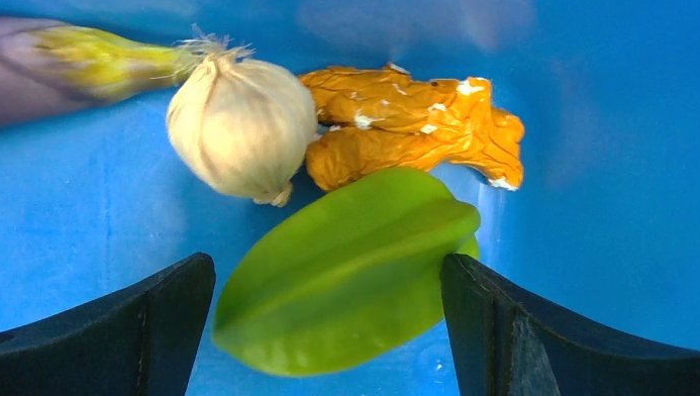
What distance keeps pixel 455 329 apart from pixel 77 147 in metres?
0.15

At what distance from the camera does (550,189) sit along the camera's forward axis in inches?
6.53

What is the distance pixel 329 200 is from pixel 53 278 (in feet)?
0.37

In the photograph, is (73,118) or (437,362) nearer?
(73,118)

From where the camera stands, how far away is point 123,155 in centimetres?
16.3

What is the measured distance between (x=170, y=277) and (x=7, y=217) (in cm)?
9.1

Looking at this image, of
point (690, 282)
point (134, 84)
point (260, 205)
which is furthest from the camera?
point (260, 205)

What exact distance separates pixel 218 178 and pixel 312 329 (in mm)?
54

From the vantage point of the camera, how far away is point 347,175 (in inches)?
6.00

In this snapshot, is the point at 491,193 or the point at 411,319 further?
the point at 491,193

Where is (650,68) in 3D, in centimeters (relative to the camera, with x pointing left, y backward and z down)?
(-8.3, -12.1, -3.6)

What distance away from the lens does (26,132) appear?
0.518ft

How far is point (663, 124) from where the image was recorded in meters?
0.12

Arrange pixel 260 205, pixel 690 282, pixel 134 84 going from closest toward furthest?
pixel 690 282
pixel 134 84
pixel 260 205

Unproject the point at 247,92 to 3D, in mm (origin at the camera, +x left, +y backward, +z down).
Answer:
(29, -125, -30)

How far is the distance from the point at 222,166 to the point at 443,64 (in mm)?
91

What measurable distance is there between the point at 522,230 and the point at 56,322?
16.1 cm

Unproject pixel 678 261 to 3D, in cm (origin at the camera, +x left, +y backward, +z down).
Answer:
(-9.1, -12.0, 1.8)

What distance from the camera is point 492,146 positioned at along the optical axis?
163 mm

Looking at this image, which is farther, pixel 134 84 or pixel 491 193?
pixel 491 193

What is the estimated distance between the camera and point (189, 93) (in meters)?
0.13

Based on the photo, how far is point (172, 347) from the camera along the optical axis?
4.47 inches

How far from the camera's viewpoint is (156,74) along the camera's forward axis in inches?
5.69
